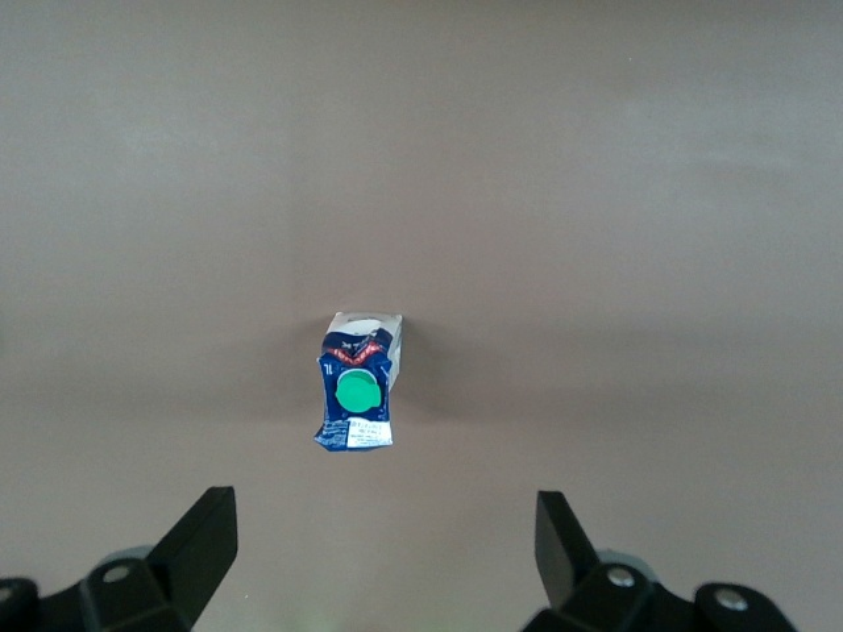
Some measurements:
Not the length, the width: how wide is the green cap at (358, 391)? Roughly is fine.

The width across the green cap at (358, 391) works out to 3 cm.

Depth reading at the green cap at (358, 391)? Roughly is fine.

The green cap at (358, 391) appears at a camera distance of 40 cm.

